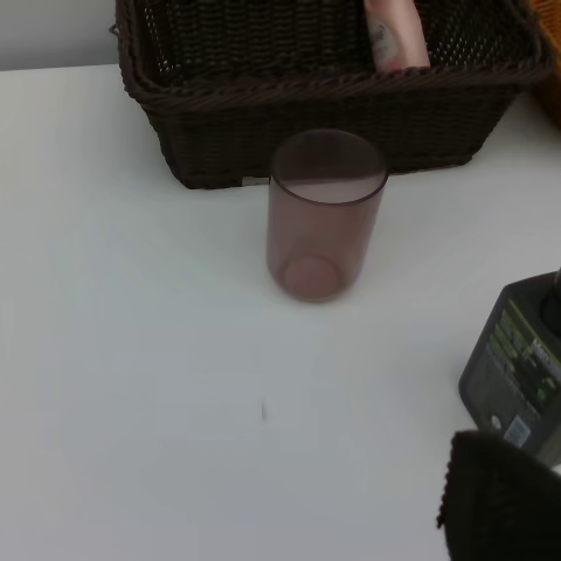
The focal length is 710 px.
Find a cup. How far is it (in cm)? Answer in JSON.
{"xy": [324, 214], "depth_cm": 39.8}
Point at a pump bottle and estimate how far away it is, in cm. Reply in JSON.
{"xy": [518, 374], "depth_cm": 36.4}
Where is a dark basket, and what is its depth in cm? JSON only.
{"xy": [327, 105], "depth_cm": 48.8}
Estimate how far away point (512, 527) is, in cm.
9.6
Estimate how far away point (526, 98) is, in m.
0.62
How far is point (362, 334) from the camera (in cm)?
46.4
